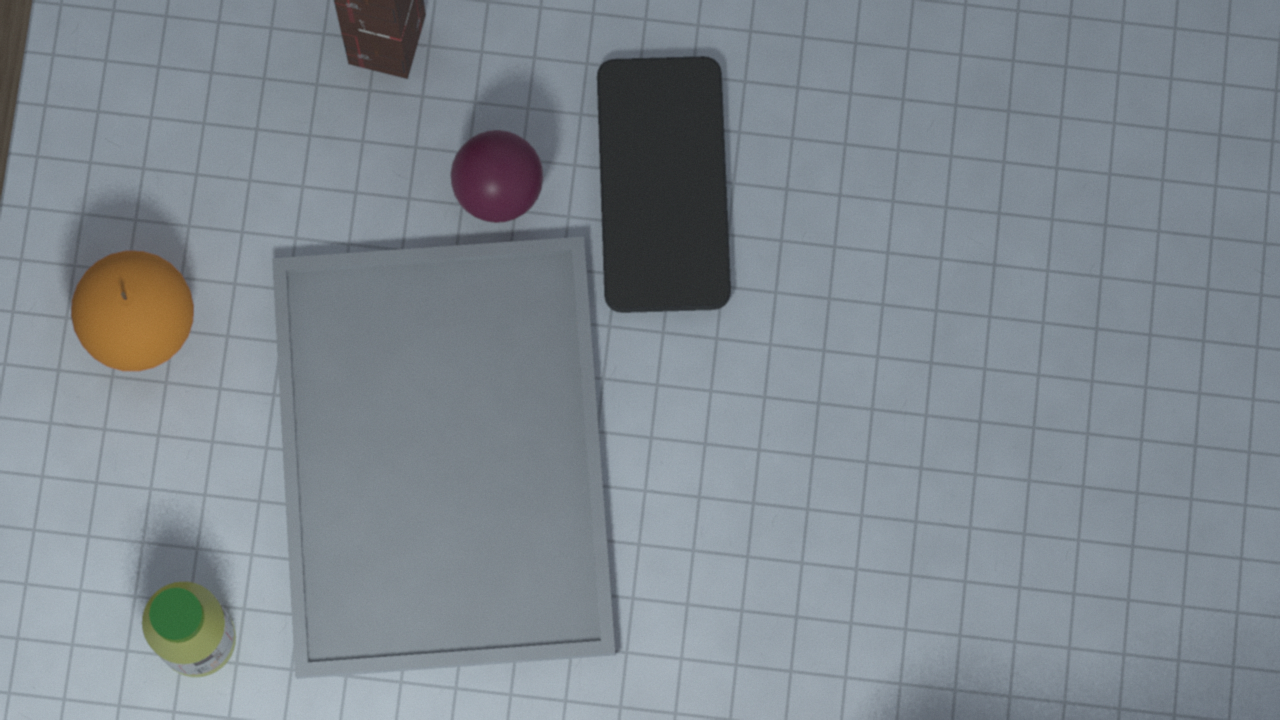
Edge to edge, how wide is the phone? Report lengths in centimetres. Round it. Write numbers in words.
eight centimetres
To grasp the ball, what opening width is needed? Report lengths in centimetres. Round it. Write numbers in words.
six centimetres
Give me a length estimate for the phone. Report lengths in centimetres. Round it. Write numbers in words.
sixteen centimetres
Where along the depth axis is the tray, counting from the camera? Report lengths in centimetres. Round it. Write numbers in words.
two hundred three centimetres
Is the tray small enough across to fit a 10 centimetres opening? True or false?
false
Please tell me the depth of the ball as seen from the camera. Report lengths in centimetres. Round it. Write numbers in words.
two hundred one centimetres
